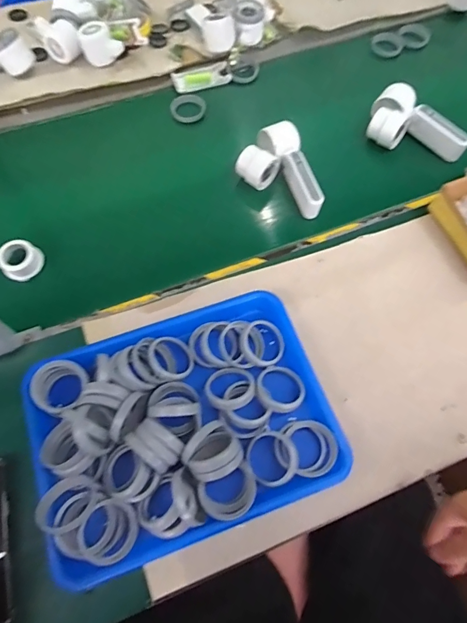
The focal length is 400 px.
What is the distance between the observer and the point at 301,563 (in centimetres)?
53.8

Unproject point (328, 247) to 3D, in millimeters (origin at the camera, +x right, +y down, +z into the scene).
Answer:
(144, -97, 604)

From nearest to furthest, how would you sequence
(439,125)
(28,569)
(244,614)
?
(28,569), (244,614), (439,125)

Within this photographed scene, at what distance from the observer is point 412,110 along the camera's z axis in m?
0.699

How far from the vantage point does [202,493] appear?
0.429 meters

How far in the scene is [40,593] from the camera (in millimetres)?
422

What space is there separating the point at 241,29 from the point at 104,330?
0.653 meters

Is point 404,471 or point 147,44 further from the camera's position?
point 147,44

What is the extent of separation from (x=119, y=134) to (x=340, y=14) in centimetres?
57.6

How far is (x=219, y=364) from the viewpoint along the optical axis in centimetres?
50.9

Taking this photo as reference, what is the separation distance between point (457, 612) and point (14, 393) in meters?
0.583

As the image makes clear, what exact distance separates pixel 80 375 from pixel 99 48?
62.4 centimetres

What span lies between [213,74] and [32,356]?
24.47 inches

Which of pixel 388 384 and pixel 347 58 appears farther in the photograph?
pixel 347 58

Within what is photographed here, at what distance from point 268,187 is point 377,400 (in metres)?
0.385

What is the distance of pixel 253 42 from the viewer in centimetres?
79.4

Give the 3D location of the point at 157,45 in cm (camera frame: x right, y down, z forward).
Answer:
(-15.2, -53.2, 80.1)

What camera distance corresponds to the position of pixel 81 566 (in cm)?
40.9

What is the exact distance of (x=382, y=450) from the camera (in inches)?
19.12

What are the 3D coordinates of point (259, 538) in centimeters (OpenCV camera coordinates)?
(3.1, 26.5, 47.0)

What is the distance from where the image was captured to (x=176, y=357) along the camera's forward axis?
20.23 inches

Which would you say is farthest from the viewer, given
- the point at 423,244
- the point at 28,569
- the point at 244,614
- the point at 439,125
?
the point at 439,125
